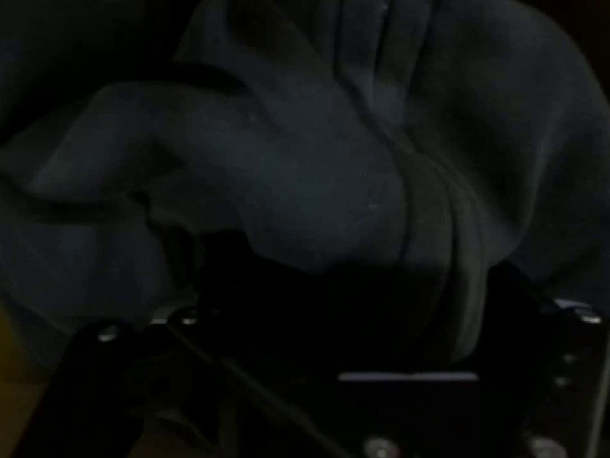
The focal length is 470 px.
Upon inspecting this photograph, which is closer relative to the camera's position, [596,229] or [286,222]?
[286,222]

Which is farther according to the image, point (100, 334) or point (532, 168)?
point (532, 168)

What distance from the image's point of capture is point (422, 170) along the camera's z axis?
0.400 feet

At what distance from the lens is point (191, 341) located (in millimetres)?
105

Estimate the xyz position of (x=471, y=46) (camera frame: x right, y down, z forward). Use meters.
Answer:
(0.043, -0.048, 0.126)

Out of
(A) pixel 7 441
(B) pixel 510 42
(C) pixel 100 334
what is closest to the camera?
(C) pixel 100 334

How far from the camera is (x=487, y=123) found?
0.429 feet

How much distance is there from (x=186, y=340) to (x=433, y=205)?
0.225 ft

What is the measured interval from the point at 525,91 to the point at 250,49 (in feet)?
0.242

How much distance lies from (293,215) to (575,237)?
0.092 meters

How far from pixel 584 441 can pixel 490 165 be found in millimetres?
79

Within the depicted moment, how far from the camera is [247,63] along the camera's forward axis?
117 millimetres

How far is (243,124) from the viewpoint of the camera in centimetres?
11.6

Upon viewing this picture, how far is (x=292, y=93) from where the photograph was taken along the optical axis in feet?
0.383

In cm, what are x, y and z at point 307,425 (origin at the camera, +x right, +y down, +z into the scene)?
(0.0, 3.1, 7.4)

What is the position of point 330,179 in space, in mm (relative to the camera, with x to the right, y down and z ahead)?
(6, -13, 118)

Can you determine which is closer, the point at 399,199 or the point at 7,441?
the point at 399,199

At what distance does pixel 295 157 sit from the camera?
0.384ft

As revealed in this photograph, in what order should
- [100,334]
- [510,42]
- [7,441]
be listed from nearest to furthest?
[100,334] → [510,42] → [7,441]

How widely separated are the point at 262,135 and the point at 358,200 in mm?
29

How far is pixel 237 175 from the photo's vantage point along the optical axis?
117 mm

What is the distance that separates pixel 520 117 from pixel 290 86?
6.3 cm

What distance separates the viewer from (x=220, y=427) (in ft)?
0.323
